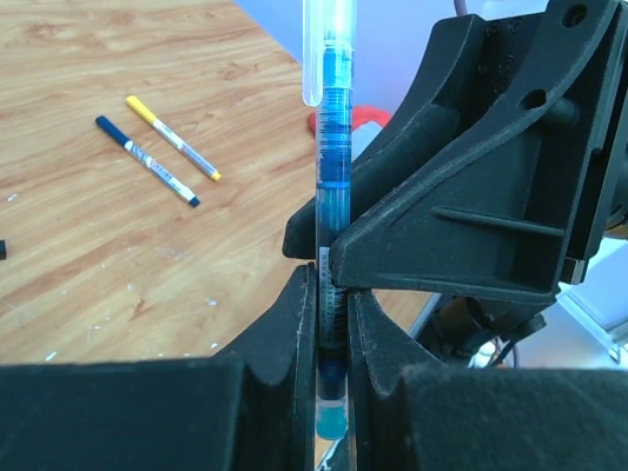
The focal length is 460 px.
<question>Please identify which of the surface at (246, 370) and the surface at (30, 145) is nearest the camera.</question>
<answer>The surface at (246, 370)</answer>
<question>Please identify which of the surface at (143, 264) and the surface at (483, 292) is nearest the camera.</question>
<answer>The surface at (483, 292)</answer>
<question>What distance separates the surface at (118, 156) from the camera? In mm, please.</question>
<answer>491 millimetres</answer>
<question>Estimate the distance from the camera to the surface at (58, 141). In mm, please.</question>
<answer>465 millimetres</answer>
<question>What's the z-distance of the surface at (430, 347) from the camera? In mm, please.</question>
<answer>528 millimetres</answer>
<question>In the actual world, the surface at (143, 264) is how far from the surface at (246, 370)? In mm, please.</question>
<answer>421 millimetres</answer>
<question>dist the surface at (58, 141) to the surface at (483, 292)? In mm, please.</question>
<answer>460 millimetres</answer>
